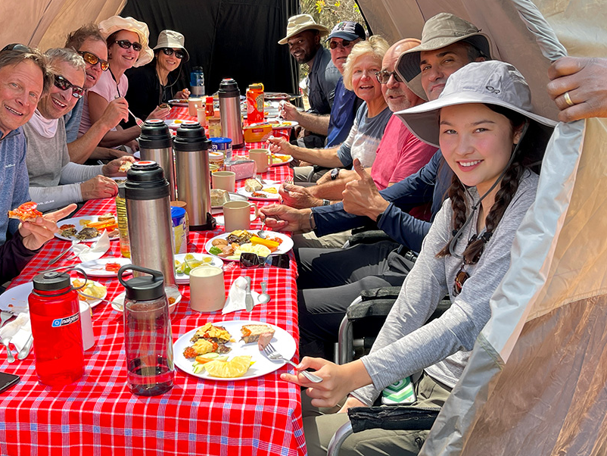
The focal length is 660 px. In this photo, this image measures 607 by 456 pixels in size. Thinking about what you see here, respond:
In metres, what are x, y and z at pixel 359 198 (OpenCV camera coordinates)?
(0.27, -0.14, 3.21)

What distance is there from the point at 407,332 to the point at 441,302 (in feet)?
0.67

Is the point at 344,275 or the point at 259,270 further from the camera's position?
the point at 344,275

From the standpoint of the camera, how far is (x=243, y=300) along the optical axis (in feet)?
7.31

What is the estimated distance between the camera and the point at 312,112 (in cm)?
788

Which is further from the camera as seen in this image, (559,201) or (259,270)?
(259,270)

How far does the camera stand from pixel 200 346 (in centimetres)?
186

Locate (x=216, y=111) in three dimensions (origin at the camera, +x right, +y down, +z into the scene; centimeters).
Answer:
(-71, -94, 541)

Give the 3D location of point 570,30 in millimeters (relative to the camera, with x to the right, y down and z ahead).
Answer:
(683, -504, 1805)

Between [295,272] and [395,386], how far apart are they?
605mm

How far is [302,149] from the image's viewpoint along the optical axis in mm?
5317

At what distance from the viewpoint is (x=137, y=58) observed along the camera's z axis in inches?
251

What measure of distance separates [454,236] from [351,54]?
108 inches

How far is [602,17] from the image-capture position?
74.0 inches

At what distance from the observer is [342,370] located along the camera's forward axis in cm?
191

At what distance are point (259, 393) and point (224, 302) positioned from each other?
0.57 meters

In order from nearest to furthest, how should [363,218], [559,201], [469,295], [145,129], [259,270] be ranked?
[559,201] → [469,295] → [259,270] → [145,129] → [363,218]

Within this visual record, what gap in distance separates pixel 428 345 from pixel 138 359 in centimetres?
87

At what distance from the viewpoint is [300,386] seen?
1.85 metres

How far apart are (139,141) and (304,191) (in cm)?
101

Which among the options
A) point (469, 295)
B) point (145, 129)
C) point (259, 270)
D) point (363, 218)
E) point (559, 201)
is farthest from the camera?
point (363, 218)

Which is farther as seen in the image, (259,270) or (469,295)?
(259,270)

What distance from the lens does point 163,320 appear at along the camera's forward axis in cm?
170
